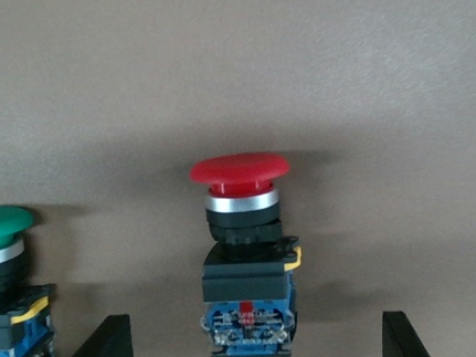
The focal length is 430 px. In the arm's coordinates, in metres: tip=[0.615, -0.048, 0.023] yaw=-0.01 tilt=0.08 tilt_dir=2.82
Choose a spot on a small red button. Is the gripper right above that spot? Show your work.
Small red button: pixel (241, 254)
Spot straight below the gripper: (259, 311)
Error right in the picture ~ -0.008 m
Error up in the picture ~ 0.022 m
Picture right, in the arm's axes = (cos(yaw), sin(yaw)) = (cos(-0.01), sin(-0.01)) = (1.000, -0.010)
Picture up, in the arm's axes = (-sin(yaw), cos(yaw)) = (0.010, 1.000)
Move = error right * picture right + error up * picture up = -0.008 * (1.000, -0.010) + 0.022 * (0.010, 1.000) = (-0.008, 0.022) m
Goal = tip + move = (0.615, -0.048) + (-0.008, 0.022) = (0.607, -0.026) m
Distance to move = sqrt((-0.008)**2 + 0.022**2) = 0.023 m
Lined up (within 0.02 m)? 0.023 >= 0.02, so no
